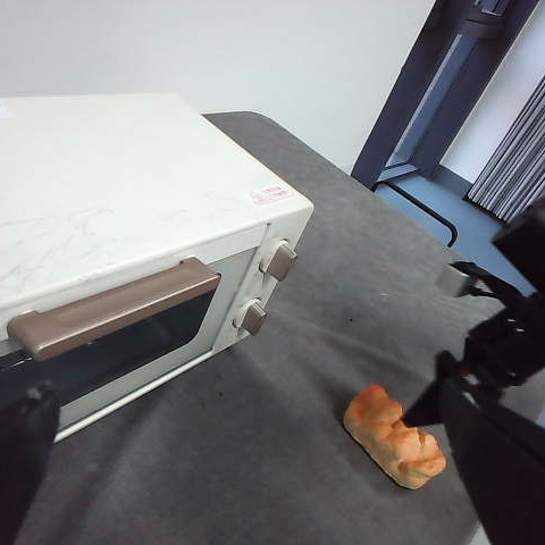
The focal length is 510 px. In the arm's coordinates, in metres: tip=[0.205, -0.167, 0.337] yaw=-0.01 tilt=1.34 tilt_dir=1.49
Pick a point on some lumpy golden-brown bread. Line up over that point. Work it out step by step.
Lumpy golden-brown bread: at (408, 454)
Where the gripper would land: below the picture
Offset right in the picture ≈ 0.232 m
Offset up in the picture ≈ 0.224 m
Picture right, in the arm's axes = (cos(yaw), sin(yaw)) = (cos(-0.01), sin(-0.01)) = (1.000, -0.010)
Picture up, in the arm's axes = (-sin(yaw), cos(yaw)) = (0.010, 1.000)
Move = offset right × picture right + offset up × picture up = 0.232 × (1.000, -0.010) + 0.224 × (0.010, 1.000) = (0.234, 0.222) m
Goal = tip + move = (0.205, -0.167) + (0.234, 0.222) = (0.439, 0.055) m
Distance to move = √(0.234² + 0.222²) = 0.323 m
Lined up to begin with (within 0.02 m)? 0.323 ≥ 0.02, so no
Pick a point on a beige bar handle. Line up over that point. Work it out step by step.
Beige bar handle: at (50, 334)
Where the gripper would land: below the picture
Offset right in the picture ≈ -0.078 m
Offset up in the picture ≈ 0.121 m
Picture right, in the arm's axes = (cos(yaw), sin(yaw)) = (cos(-0.01), sin(-0.01)) = (1.000, -0.010)
Picture up, in the arm's axes = (-sin(yaw), cos(yaw)) = (0.010, 1.000)
Move = offset right × picture right + offset up × picture up = -0.078 × (1.000, -0.010) + 0.121 × (0.010, 1.000) = (-0.077, 0.122) m
Goal = tip + move = (0.205, -0.167) + (-0.077, 0.122) = (0.128, -0.045) m
Distance to move = √((-0.077)² + 0.122²) = 0.144 m
Lined up to begin with (within 0.02 m)? 0.144 ≥ 0.02, so no
